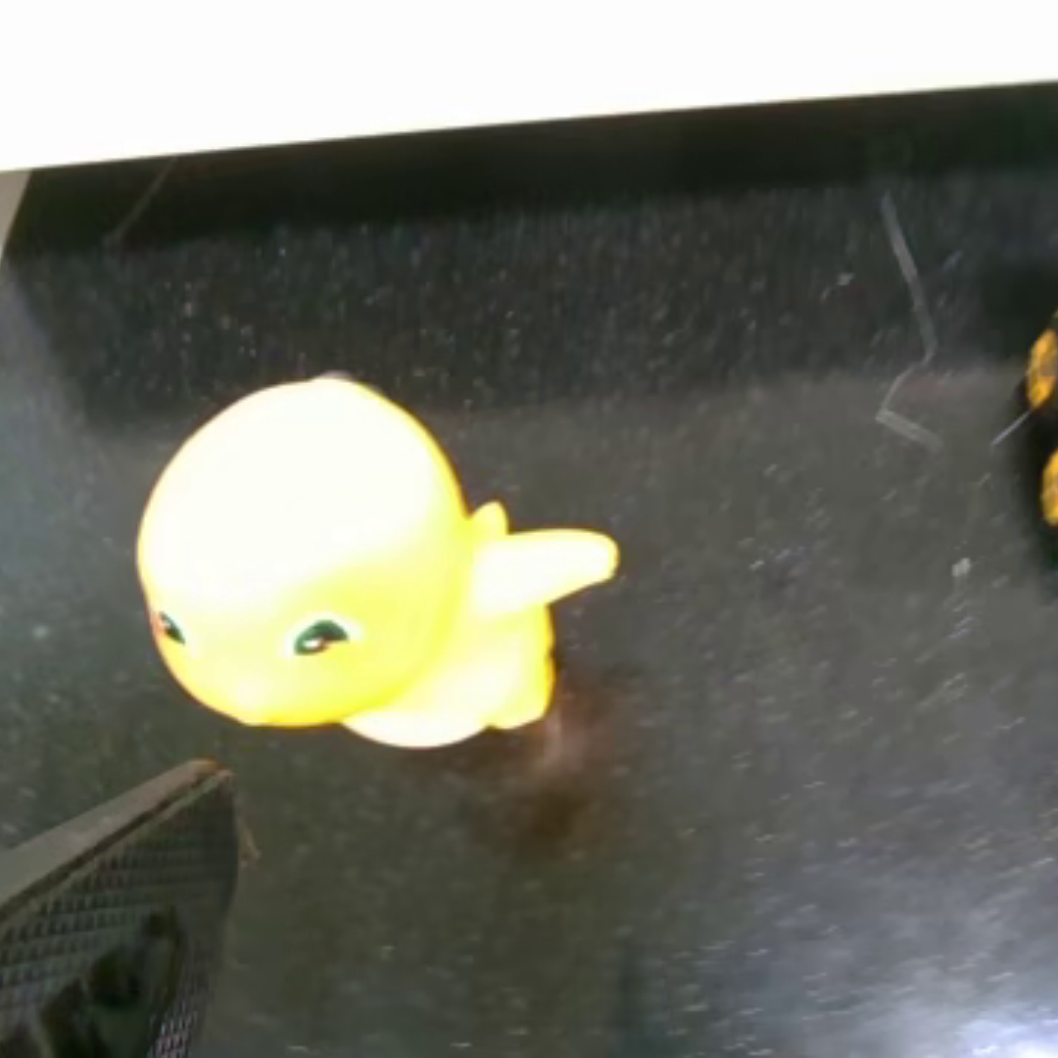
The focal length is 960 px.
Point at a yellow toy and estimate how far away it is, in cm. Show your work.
Position in the image: (351, 598)
Endpoints: (286, 725), (431, 436)
Apparent size = √((431 - 286)² + (725 - 436)²) = 323 px
Actual size ≈ 6.2 cm
Depth = focal length × actual size / apparent size = 960 × 6.2 / 323 = 18.4 cm
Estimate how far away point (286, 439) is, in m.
0.18
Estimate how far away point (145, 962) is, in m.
0.09
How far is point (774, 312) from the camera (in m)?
0.34
